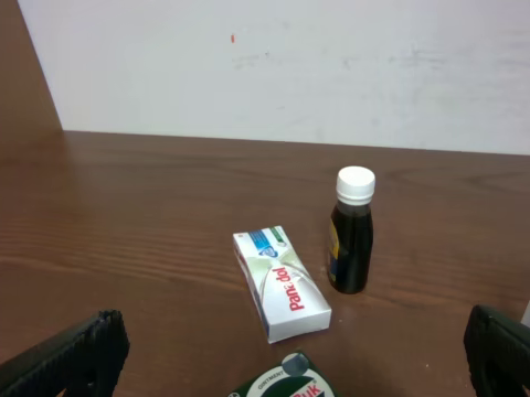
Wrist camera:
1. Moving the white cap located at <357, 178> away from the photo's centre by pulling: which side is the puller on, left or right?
right
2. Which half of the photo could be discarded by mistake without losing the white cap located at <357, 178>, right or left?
left
